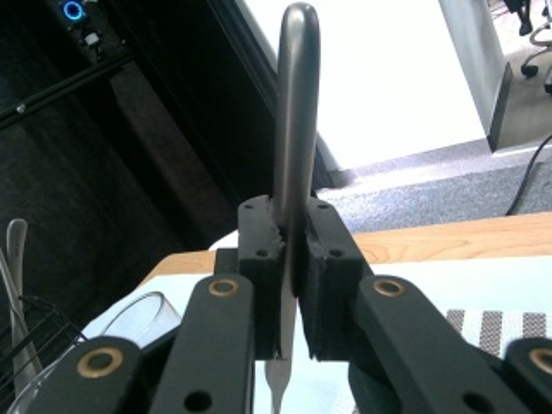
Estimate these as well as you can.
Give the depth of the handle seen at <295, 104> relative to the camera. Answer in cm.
Somewhere near 8.0 cm.
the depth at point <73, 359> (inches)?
Looks like 2.2 in.
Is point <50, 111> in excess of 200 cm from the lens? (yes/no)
no
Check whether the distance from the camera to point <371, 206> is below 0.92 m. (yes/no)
no
